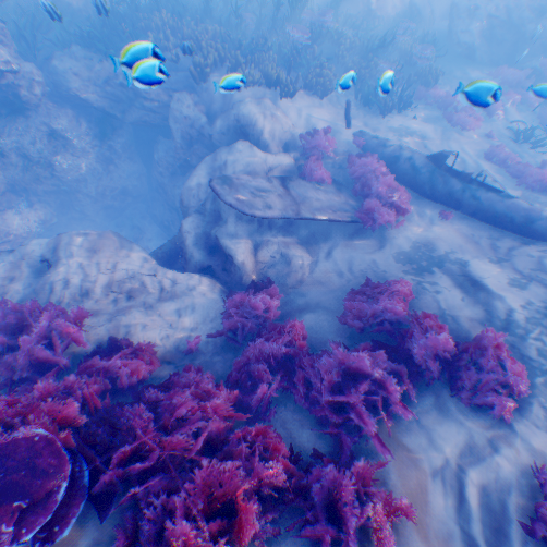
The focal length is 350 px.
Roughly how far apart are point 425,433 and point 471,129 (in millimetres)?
13195

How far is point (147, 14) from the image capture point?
14.9 meters

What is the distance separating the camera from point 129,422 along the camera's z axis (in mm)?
4281

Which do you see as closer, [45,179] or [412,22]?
[45,179]

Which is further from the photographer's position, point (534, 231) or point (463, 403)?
point (534, 231)

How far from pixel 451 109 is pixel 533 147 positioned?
3.63m

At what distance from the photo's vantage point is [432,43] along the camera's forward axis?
1682cm

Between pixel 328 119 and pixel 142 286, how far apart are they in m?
9.02

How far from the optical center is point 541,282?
6799 mm

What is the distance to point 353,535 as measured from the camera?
3634 mm

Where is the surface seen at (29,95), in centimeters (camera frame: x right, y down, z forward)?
(-794, -582, 1166)

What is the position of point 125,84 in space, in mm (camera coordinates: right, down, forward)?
(-5250, -6742, 12615)

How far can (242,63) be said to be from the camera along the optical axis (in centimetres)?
1268

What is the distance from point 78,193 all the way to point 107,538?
43.6 feet

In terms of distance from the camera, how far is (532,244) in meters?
8.12

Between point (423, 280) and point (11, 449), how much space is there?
705 centimetres

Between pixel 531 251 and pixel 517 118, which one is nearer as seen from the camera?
pixel 531 251

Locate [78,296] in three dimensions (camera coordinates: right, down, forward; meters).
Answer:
(-4.13, 0.50, 7.55)

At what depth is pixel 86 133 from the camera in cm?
1336

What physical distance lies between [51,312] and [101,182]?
966cm

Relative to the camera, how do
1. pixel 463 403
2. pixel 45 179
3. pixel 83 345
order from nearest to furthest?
pixel 463 403, pixel 83 345, pixel 45 179

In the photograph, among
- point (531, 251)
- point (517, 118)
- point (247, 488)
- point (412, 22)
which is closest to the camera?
point (247, 488)

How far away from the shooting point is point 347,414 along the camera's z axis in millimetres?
4805
